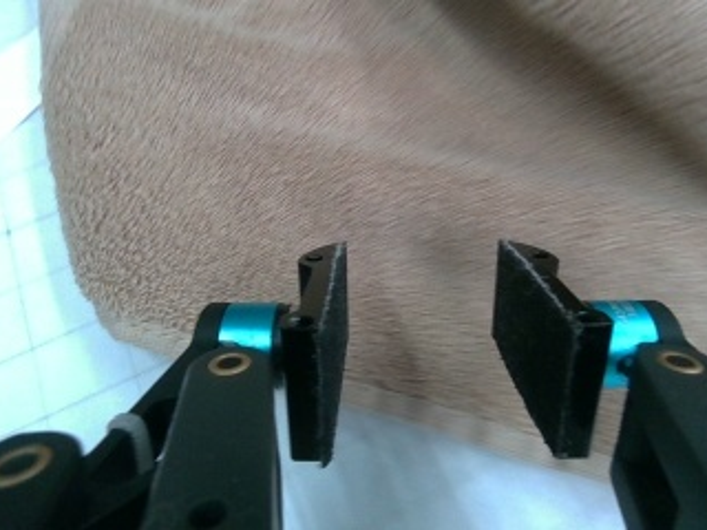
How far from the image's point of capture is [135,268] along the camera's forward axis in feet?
0.409

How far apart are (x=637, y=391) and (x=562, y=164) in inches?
3.71

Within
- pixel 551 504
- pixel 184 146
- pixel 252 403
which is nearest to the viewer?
pixel 252 403

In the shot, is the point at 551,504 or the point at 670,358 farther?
the point at 551,504

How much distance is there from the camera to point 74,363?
5.03 inches

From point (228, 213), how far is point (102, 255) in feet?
0.116

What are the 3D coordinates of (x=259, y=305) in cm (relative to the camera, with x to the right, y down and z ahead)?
(-1.6, 0.7, 8.2)

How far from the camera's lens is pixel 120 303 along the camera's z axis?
125 millimetres

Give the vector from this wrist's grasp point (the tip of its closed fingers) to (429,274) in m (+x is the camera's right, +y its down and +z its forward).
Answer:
(0.006, -0.004, 0.008)

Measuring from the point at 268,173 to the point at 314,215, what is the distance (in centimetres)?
2.1

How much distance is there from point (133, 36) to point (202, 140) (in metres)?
0.051

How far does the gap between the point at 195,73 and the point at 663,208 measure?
15.1 centimetres

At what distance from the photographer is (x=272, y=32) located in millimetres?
163

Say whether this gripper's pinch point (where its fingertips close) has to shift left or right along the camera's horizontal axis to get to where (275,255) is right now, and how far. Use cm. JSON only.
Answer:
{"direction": "left", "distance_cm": 3.4}

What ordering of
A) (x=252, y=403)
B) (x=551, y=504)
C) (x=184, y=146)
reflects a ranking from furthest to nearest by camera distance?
(x=184, y=146)
(x=551, y=504)
(x=252, y=403)

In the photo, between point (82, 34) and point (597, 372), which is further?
point (82, 34)

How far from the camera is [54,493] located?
0.052m

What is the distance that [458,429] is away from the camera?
4.58 inches

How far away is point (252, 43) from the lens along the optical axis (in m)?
0.162

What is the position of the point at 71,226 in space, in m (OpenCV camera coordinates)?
(-0.082, -0.011, 0.143)

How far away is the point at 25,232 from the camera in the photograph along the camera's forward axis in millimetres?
144

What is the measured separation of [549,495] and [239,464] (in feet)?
0.291

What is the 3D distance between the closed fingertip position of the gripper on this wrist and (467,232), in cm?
2.6

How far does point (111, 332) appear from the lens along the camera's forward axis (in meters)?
0.131

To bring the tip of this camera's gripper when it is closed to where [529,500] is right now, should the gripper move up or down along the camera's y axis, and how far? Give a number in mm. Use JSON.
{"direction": "down", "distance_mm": 49}

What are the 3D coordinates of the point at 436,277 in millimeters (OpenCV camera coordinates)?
(21, 3, 119)
